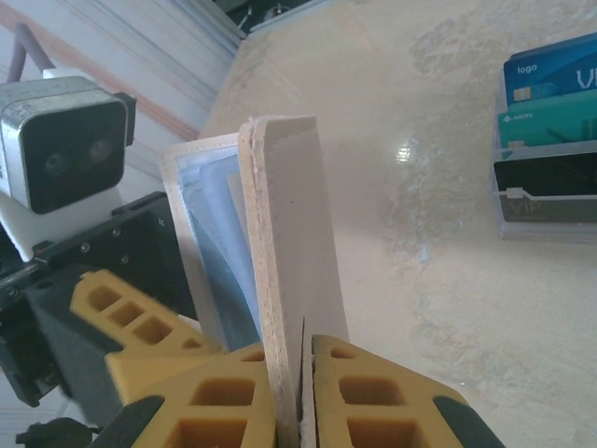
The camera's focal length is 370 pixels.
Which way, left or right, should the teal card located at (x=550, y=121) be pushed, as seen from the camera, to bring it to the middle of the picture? Left
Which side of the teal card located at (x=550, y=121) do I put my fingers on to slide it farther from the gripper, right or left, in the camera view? Left
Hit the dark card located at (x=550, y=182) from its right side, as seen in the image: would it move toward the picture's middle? Yes
